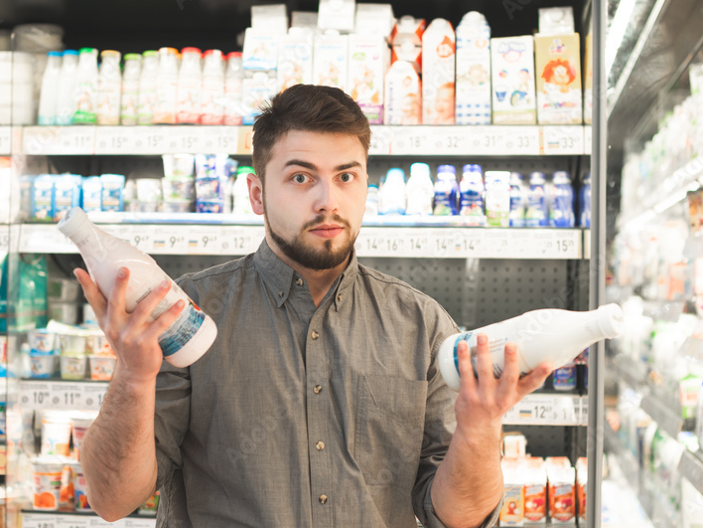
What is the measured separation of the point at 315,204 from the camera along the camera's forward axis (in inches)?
52.5

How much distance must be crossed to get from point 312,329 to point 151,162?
6.21ft

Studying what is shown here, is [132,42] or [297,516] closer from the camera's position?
[297,516]

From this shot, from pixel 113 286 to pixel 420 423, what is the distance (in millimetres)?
650

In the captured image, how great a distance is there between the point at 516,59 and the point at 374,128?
0.53 meters

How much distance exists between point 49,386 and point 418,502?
63.4 inches

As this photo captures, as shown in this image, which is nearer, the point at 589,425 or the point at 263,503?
the point at 263,503

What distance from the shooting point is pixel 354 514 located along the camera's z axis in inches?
51.5

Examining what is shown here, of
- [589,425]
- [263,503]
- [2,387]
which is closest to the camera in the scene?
[263,503]

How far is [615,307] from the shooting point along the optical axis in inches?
42.7

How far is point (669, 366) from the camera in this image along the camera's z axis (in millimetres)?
3458

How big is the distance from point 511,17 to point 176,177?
1374 mm

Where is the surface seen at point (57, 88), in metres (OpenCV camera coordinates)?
(-1.08, -0.64, 2.68)

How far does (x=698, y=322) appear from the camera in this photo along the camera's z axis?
272 centimetres

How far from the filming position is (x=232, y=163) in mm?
2638

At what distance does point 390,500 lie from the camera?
1.37 meters

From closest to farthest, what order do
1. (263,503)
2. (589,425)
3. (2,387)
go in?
(263,503), (589,425), (2,387)

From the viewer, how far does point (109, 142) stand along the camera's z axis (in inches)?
99.9

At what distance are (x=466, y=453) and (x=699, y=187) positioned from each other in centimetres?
203

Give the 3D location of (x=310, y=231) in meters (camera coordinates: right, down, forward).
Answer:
(-0.08, -0.06, 1.34)

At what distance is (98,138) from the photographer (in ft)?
8.36

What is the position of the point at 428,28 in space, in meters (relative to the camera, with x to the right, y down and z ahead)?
(0.27, -0.82, 2.58)

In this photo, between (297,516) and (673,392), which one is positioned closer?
(297,516)
